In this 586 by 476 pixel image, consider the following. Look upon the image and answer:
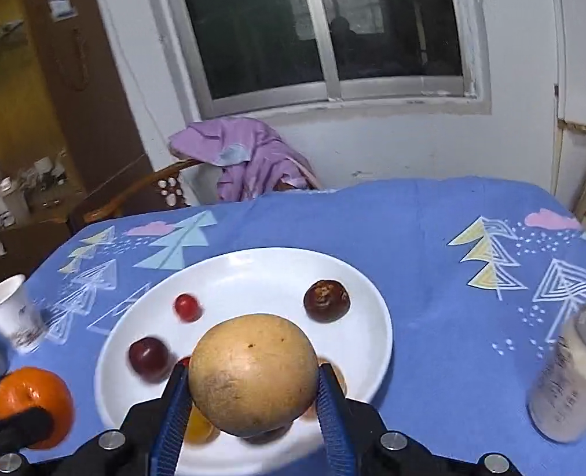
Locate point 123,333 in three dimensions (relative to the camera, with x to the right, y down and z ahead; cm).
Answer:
(-16.7, 9.2, 31.5)

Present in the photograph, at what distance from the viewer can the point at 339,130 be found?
1283 mm

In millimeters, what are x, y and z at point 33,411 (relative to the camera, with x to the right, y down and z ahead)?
(-120, 78, 118)

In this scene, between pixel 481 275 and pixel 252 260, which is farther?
pixel 252 260

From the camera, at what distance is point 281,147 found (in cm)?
104.7

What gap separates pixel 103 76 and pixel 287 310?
51.06 inches

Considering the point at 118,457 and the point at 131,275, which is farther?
the point at 131,275

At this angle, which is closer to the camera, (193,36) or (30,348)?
(30,348)

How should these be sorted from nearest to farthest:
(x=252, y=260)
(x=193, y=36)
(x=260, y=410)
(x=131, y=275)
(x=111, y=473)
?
1. (x=111, y=473)
2. (x=260, y=410)
3. (x=252, y=260)
4. (x=131, y=275)
5. (x=193, y=36)

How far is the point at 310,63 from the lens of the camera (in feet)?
4.262

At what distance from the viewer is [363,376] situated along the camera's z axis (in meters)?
0.248

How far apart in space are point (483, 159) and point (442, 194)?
2.985ft

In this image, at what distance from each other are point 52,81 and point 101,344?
1.020m

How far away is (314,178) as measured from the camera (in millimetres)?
1007

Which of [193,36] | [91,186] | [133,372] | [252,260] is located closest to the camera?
[133,372]

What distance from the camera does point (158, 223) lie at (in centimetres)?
57.5

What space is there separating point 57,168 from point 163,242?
1256 mm

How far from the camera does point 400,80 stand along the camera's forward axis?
123.6 cm

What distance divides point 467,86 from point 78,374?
145.9cm

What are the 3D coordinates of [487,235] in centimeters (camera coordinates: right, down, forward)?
(23.2, -0.9, 38.0)

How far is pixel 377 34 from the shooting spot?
1173mm

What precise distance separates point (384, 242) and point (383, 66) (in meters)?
1.082

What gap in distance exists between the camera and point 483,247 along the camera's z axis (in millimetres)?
364
